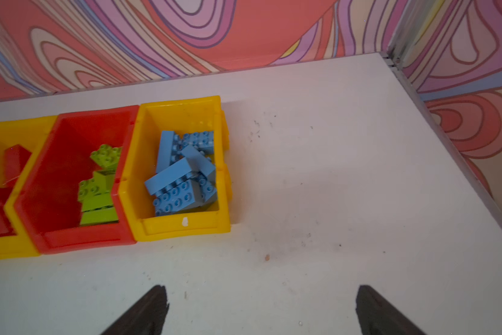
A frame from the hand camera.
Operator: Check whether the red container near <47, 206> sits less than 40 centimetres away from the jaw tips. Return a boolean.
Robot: true
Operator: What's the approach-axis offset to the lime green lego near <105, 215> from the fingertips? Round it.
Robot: 0.16 metres
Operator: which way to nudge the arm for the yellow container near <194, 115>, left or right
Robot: left
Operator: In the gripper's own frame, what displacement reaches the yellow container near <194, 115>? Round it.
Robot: 0.10 metres left, then 0.03 metres up, then 0.27 metres forward
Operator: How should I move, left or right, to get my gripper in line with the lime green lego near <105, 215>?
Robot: left
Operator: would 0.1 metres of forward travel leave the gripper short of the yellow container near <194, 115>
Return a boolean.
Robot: true
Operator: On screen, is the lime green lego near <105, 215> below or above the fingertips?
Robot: above
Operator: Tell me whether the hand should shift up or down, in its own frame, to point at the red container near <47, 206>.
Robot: down
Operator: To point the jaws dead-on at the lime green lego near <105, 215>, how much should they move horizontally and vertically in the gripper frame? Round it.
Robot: 0.20 metres left, then 0.07 metres down
